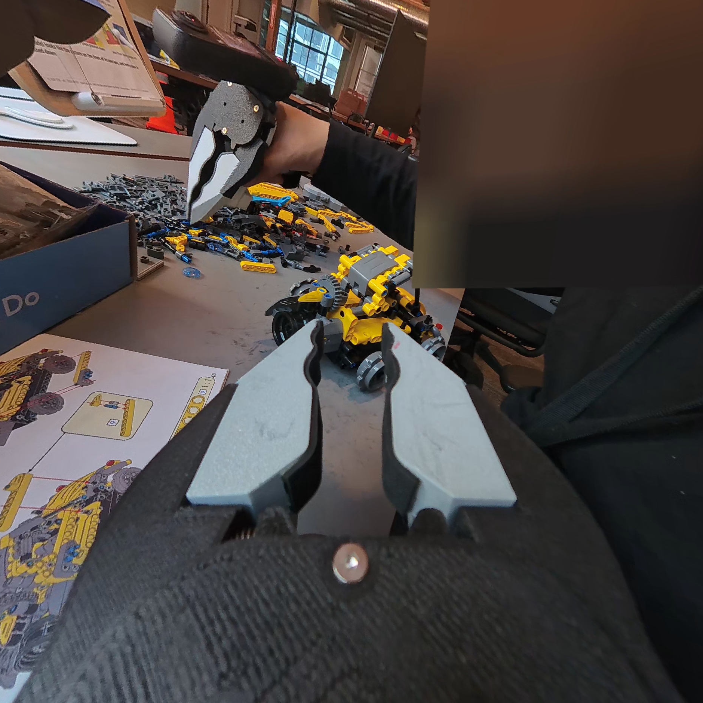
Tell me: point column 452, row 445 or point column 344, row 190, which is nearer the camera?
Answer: Point column 452, row 445.
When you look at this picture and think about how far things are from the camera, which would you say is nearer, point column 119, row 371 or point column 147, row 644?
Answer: Point column 147, row 644.
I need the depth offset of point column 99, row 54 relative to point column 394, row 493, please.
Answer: ~351 mm.
